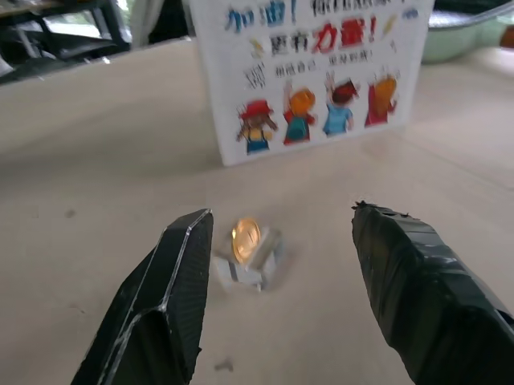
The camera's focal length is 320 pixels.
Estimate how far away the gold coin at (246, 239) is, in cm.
17.5
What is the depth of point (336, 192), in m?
0.218
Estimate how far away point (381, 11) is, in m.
0.205
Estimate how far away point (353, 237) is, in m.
0.107
